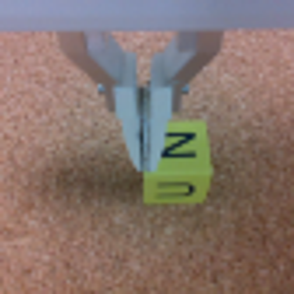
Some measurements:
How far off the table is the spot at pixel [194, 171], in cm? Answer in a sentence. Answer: It's 3.9 cm up.
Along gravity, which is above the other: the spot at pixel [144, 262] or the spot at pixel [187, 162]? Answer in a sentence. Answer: The spot at pixel [187, 162] is higher.
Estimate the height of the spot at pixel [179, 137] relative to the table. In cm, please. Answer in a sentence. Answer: It's 3.9 cm up.
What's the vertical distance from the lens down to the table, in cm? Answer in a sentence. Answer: It's 19.3 cm up.
